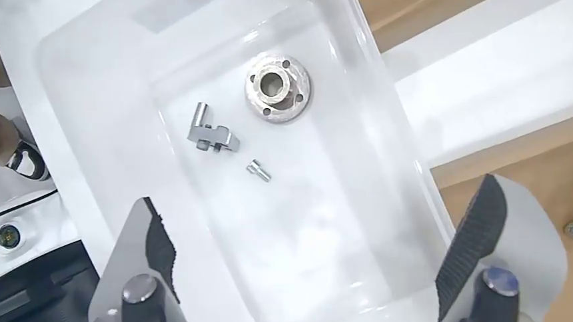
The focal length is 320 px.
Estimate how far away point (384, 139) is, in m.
0.274
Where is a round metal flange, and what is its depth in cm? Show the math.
Pixel: (276, 81)
Edge pixels: (278, 55), (278, 122)
Size in pixels = 122 − 55 = 67 px
Real size ≈ 5.8 cm
Distance = focal length × real size ÷ size in pixels = 320 × 5.8 ÷ 67 = 27.7 cm
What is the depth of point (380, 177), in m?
0.277
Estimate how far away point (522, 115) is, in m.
0.260
